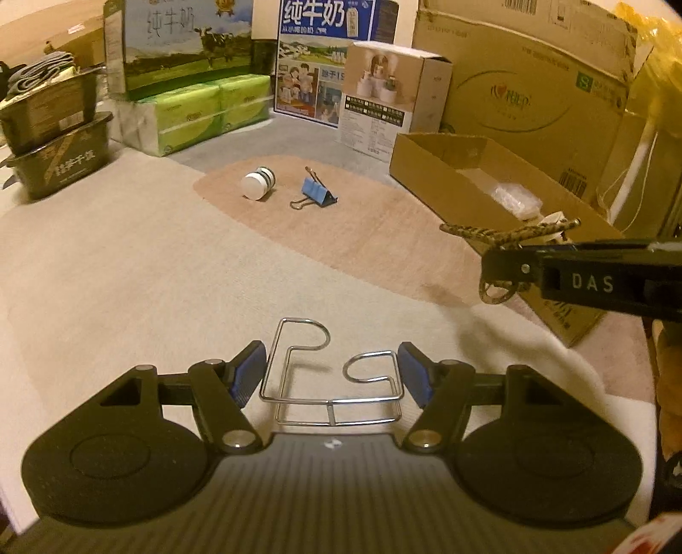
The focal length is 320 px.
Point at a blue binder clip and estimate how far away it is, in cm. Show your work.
Pixel: (316, 193)
Edge pixels: (301, 188), (335, 203)
Apparent size = sqrt((335 - 301)**2 + (203 - 188)**2) = 37 px
Physical size ~ 4.5 cm
Depth = focal length * physical size / apparent size = 320 * 4.5 / 37 = 38.9 cm
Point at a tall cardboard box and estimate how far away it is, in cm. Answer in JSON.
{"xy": [517, 91], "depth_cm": 40.2}
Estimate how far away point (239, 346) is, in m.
0.215
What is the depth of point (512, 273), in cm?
16.2
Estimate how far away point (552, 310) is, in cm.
25.0
